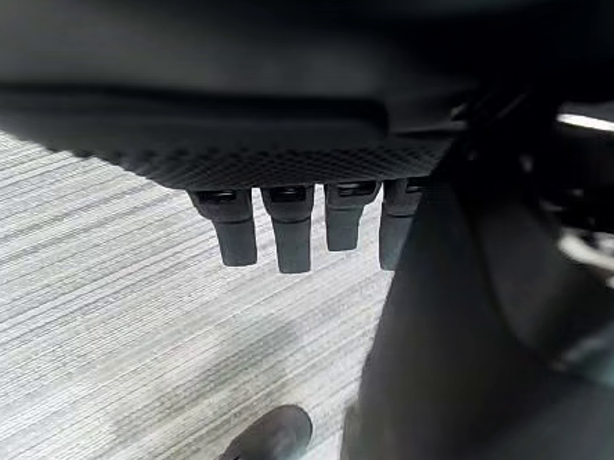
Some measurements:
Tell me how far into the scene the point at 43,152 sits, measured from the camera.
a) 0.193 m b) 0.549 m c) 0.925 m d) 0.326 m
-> b
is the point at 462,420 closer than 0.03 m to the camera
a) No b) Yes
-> a
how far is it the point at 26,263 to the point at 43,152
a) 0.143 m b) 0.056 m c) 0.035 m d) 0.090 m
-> a
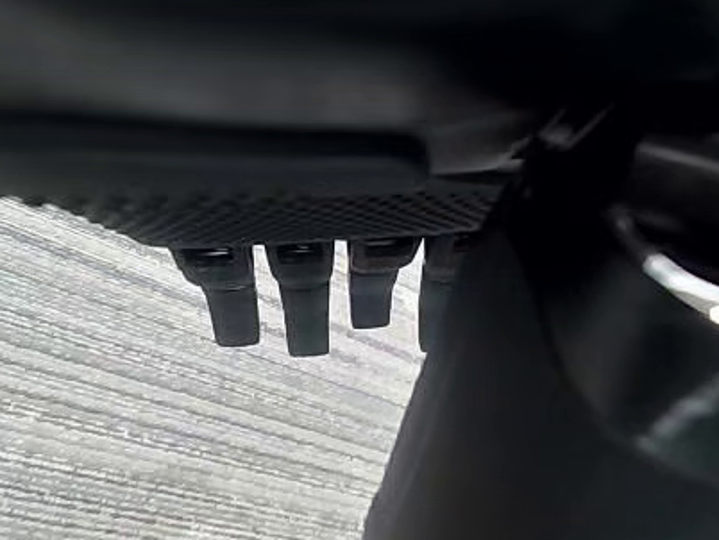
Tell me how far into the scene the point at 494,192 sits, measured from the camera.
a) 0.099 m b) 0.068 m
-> b
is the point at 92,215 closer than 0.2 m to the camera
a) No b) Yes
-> b
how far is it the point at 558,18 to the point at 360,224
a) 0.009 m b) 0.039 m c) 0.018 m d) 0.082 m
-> b
